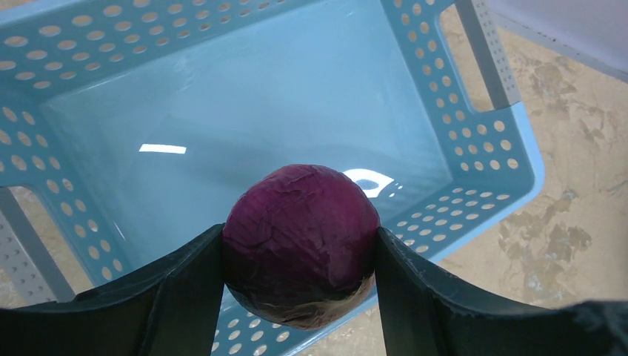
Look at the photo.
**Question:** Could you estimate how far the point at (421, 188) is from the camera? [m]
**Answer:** 0.288

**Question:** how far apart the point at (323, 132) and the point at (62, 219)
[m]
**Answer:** 0.181

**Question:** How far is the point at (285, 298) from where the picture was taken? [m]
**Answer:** 0.104

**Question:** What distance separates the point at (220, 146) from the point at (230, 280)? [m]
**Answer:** 0.162

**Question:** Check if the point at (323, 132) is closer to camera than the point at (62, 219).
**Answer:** no

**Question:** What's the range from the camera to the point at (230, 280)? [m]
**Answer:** 0.097

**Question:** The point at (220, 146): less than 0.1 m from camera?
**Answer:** no

